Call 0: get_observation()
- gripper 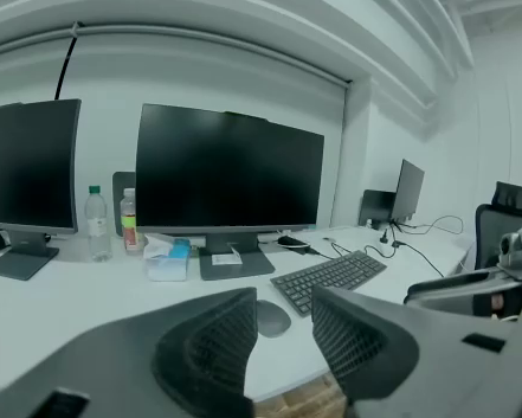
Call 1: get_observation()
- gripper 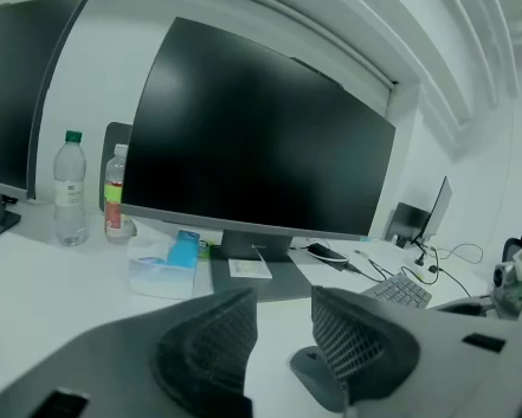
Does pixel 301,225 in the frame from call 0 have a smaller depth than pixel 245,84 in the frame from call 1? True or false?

false

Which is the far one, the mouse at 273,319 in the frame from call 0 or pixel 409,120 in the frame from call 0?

pixel 409,120 in the frame from call 0

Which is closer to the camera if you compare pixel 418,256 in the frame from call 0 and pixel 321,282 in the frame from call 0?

pixel 321,282 in the frame from call 0

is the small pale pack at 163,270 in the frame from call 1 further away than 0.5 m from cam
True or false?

false

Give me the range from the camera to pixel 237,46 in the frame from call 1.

0.222 m

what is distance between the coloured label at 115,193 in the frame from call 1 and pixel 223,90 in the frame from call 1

0.276 m

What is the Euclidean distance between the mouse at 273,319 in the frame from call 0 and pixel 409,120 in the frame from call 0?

1.802 m

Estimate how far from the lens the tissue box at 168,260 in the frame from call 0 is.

0.411 m

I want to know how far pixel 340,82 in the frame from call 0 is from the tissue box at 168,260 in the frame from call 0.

1.384 m

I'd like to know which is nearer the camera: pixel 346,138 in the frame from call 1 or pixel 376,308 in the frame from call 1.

pixel 376,308 in the frame from call 1

